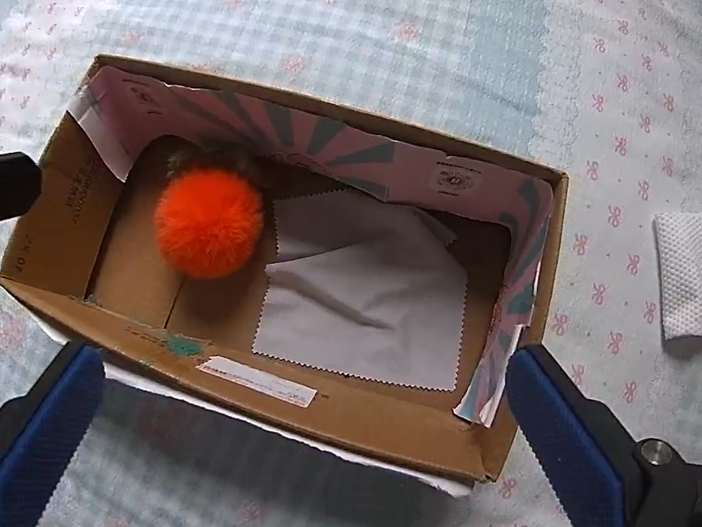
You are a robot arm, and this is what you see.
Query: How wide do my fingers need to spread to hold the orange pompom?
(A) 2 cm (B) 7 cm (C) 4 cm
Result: B
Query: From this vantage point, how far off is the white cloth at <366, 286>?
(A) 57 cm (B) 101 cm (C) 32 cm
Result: C
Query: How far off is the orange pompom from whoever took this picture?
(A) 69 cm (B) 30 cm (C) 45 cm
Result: B
